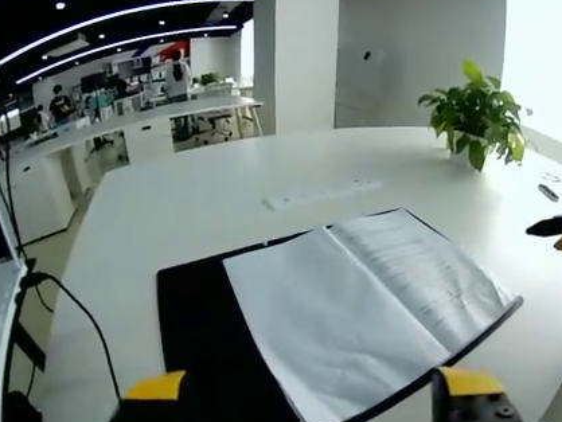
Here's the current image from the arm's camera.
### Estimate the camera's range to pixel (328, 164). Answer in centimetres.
81

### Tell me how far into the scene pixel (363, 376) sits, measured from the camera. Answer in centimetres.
24

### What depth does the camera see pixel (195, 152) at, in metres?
1.00

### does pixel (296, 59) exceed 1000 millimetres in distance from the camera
Yes

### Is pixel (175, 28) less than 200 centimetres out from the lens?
No

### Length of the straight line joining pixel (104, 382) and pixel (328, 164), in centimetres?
75

